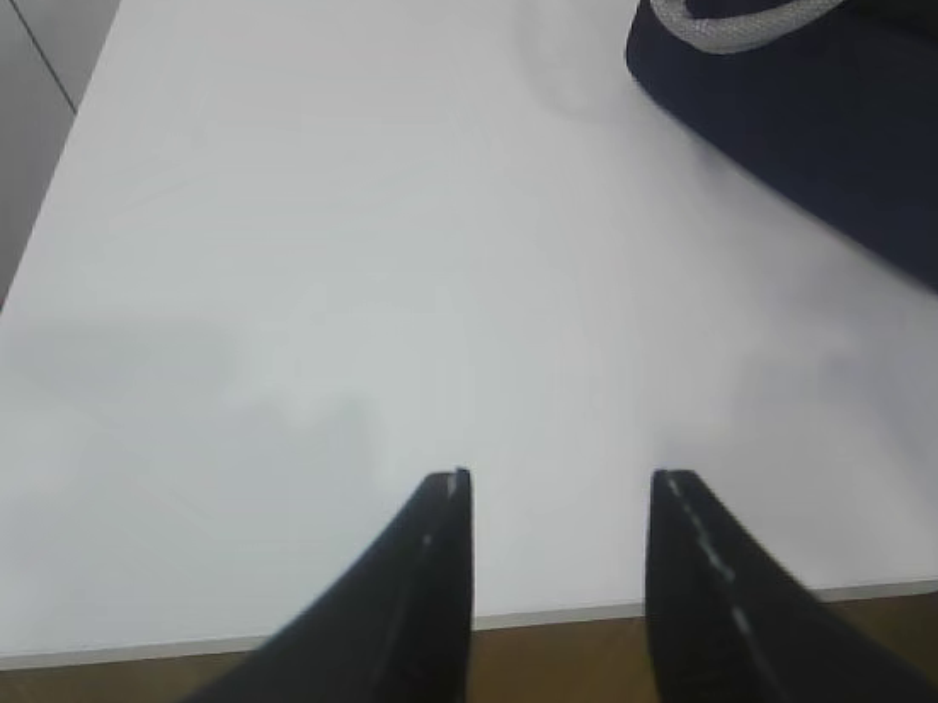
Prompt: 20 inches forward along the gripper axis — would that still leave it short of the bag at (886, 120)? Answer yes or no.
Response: No

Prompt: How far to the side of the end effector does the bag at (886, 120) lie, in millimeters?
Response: Right by 135 millimeters

